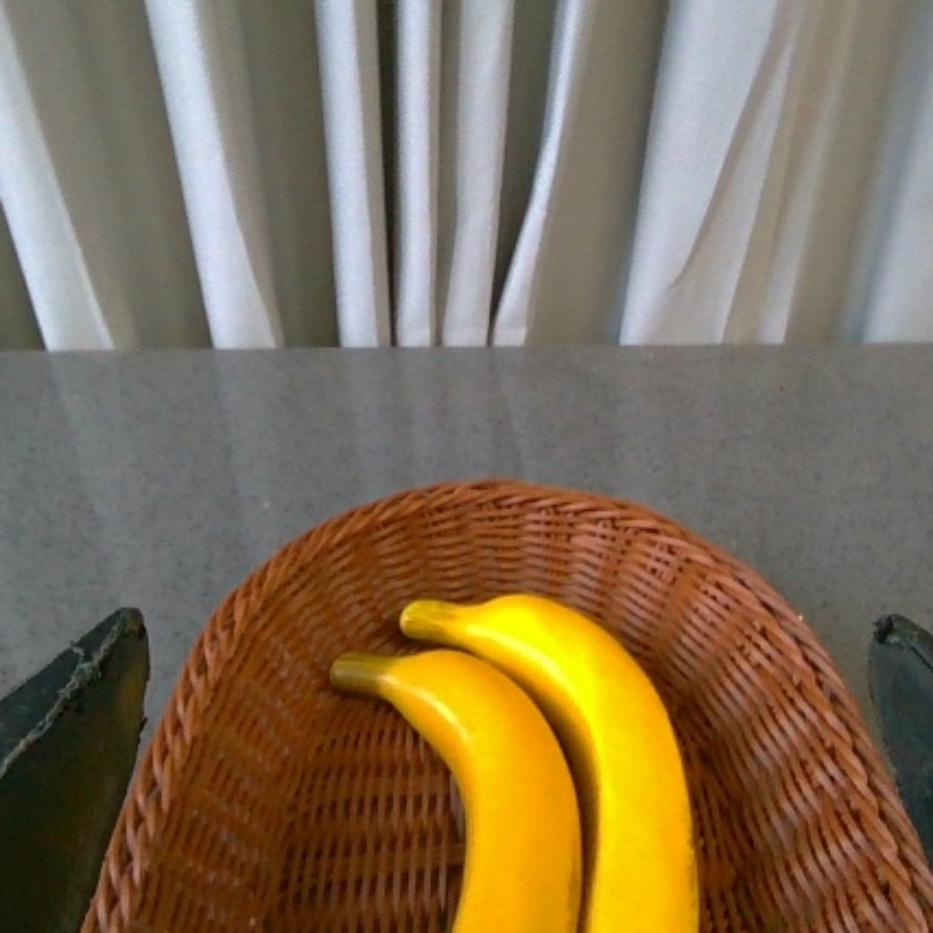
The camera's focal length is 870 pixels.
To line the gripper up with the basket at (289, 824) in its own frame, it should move 64 mm left and 216 mm down.
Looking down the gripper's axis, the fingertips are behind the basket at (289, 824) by 133 mm.
